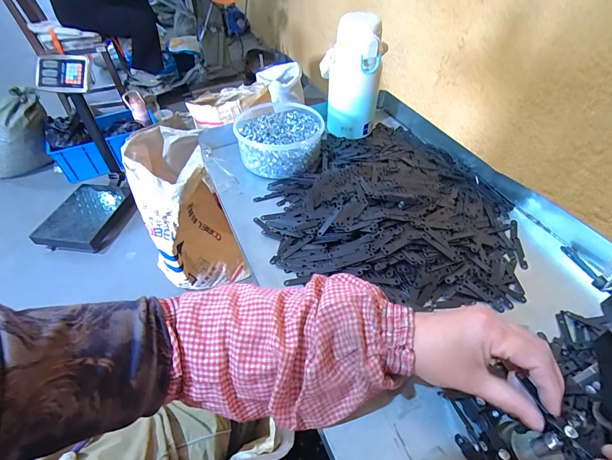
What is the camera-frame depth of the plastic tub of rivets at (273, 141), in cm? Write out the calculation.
Edge pixels: (232, 130), (324, 130)
True size across the line of sight ~ 16.5 cm
Size in pixels = 324 - 232 = 92 px
Focal length ~ 330 px
Distance = focal length * true size / size in pixels = 330 * 16.5 / 92 = 59.2 cm
